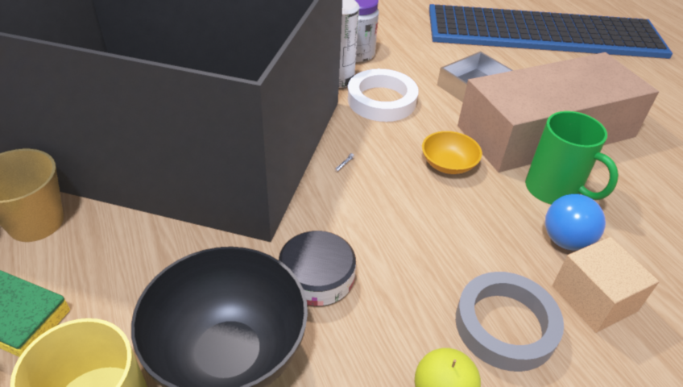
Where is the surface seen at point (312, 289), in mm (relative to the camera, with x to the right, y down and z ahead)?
(-31, 99, 583)

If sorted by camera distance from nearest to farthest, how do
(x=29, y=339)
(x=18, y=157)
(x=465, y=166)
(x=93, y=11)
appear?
(x=29, y=339), (x=18, y=157), (x=465, y=166), (x=93, y=11)

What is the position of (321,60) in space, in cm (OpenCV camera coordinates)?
(-2.5, -17.1, 71.8)

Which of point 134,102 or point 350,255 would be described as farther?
point 350,255

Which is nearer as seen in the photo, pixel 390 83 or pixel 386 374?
pixel 386 374

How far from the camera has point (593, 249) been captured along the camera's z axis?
60.8 cm

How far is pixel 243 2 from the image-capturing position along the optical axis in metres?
0.798

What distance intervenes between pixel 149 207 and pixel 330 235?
23.1cm

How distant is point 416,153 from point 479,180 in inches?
3.79

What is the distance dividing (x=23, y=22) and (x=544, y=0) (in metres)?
0.969

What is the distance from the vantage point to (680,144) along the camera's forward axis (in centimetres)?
84.0

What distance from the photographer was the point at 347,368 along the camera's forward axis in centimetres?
55.5

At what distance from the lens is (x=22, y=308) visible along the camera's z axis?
1.837 ft

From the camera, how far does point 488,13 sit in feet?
3.561

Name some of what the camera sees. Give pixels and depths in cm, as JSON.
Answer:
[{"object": "cup", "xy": [33, 207], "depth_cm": 61.4}, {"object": "box", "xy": [604, 284], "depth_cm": 57.5}, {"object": "can", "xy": [320, 265], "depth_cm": 60.2}]

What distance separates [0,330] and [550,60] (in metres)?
0.919

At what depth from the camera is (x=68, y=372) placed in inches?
20.46

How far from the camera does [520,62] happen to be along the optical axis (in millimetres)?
991
